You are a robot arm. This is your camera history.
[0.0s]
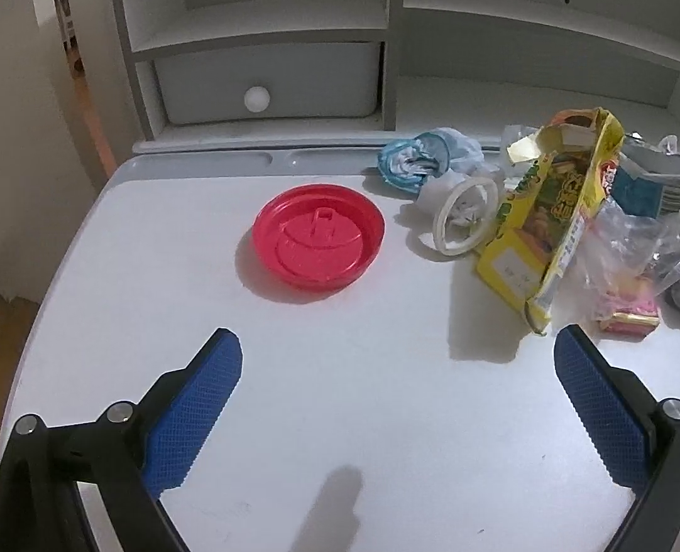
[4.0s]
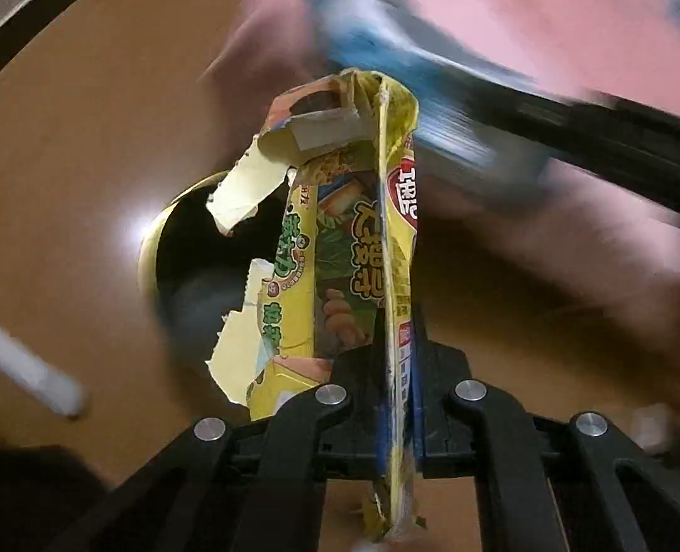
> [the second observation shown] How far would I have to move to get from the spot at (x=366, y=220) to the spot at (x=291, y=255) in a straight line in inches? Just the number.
1.1
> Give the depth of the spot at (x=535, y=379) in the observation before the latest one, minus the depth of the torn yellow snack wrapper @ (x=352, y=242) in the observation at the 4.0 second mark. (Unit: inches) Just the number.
4.3
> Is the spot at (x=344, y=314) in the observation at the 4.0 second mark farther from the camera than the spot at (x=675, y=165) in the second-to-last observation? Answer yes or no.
no
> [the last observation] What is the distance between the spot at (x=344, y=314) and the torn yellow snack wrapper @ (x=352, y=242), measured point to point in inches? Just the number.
0.9
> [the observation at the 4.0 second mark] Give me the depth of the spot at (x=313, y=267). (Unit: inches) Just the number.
4.9
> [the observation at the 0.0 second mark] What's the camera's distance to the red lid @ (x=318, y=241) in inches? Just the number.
10.9
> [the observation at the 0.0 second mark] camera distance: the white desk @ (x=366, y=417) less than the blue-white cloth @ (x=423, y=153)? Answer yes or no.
yes
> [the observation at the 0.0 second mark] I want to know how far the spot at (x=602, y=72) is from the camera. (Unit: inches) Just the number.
15.9
